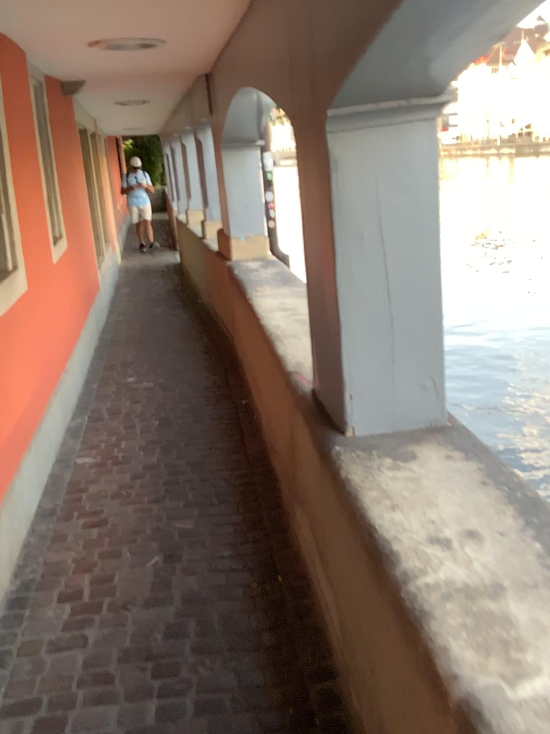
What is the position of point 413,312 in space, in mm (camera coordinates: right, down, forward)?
(378, -149, 2082)

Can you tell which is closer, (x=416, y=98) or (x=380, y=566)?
(x=380, y=566)

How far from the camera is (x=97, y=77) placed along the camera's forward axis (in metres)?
4.92

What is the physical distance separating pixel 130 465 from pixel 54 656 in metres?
1.54

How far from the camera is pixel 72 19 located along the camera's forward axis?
3.07 meters

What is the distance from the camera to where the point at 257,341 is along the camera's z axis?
150 inches

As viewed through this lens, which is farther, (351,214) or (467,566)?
(351,214)

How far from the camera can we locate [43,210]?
14.1 feet

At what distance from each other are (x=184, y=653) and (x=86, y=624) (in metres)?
0.38

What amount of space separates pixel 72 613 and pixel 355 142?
1730mm

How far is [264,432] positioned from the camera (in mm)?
3301

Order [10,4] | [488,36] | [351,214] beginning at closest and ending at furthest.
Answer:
1. [488,36]
2. [351,214]
3. [10,4]

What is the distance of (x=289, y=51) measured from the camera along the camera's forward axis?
2.15 metres

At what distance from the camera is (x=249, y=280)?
481cm

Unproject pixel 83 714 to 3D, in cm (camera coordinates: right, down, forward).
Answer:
(-52, 93, 202)

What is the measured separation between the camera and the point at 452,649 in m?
1.21

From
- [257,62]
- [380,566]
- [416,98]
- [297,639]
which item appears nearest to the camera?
[380,566]

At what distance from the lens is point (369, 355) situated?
209 cm

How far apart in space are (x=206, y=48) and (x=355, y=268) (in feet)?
7.87

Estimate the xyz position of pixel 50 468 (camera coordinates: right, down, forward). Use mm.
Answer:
(-1096, 496, 3703)

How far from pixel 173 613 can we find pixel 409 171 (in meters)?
1.55

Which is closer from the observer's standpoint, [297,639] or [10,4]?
[297,639]

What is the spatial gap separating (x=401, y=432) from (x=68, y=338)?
3368mm
